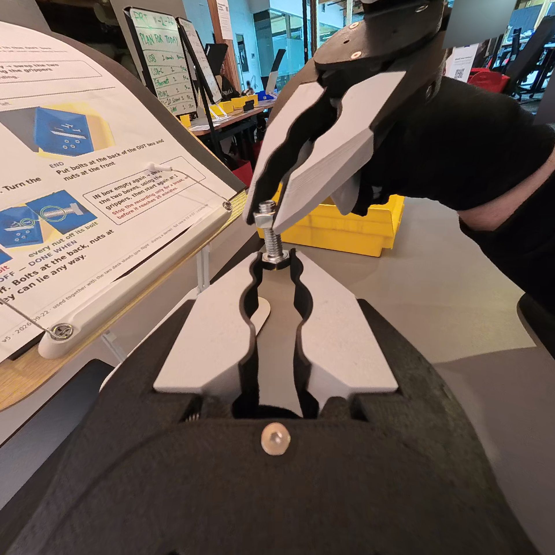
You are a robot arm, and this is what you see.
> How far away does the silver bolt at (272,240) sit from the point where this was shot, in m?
0.131 m
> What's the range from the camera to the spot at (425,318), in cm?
32.9 cm
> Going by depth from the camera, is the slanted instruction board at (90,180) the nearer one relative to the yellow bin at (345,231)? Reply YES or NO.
YES
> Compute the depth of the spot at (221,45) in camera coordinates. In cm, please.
197.6 cm
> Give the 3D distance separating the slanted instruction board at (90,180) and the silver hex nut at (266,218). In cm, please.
20.5 cm
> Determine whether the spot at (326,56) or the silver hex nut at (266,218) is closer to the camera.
the silver hex nut at (266,218)
